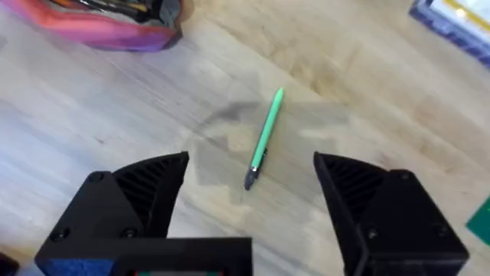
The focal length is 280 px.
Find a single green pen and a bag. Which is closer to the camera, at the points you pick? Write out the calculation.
Single green pen: at (264, 138), depth ~ 37.8 cm
Bag: at (107, 24), depth ~ 29.3 cm
Depths: 29.3 < 37.8
Closer: bag
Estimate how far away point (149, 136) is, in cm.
37.4
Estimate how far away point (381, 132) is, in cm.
39.8
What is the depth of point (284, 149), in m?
0.389
